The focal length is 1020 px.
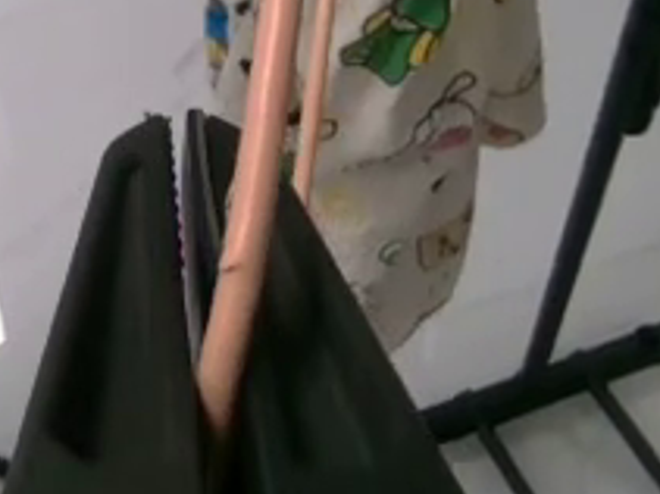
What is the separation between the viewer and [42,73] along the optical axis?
155.1cm

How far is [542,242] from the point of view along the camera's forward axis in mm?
1407

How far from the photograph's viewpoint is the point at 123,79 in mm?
1542

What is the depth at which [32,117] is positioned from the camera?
1.496 m

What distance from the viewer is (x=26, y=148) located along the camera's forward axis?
4.783ft

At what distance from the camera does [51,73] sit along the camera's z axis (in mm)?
1550
